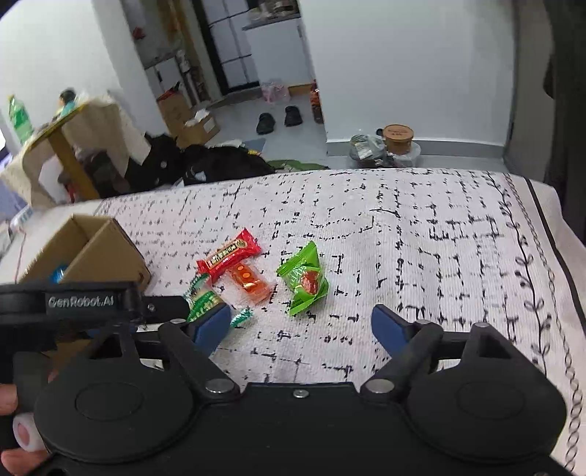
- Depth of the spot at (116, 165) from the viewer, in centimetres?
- around 111.9 centimetres
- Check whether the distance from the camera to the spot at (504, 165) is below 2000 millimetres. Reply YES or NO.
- YES
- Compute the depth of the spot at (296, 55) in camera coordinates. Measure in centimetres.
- around 200.9 centimetres
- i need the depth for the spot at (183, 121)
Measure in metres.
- around 1.800 metres
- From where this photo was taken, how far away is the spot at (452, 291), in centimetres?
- around 20.2 centimetres
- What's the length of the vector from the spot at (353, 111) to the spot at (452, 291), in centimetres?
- around 116.9 centimetres
